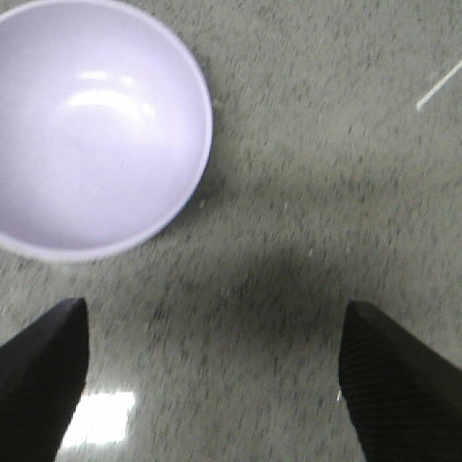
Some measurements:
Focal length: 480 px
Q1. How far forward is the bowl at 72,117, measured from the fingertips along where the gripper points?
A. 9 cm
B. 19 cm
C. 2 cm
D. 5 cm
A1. B.

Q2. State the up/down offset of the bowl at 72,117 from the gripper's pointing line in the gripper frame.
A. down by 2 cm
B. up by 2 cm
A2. B.

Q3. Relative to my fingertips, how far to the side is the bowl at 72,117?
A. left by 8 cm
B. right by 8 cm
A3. A.

